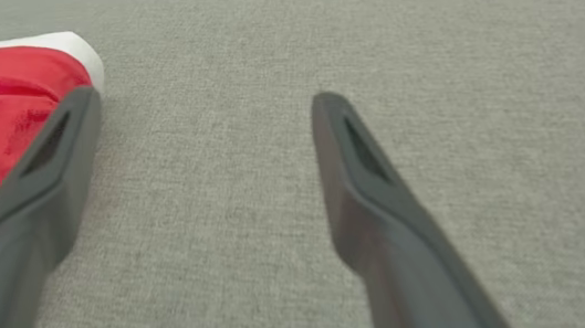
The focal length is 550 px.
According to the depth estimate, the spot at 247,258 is eight inches from the camera.
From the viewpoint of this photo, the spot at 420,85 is ten inches away.
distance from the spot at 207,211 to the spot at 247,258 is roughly one inch
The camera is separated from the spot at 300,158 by nine inches.
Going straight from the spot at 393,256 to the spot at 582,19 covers eleven inches.
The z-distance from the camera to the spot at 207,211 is eight inches.
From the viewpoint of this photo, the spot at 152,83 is eleven inches away.
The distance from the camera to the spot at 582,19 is twelve inches.
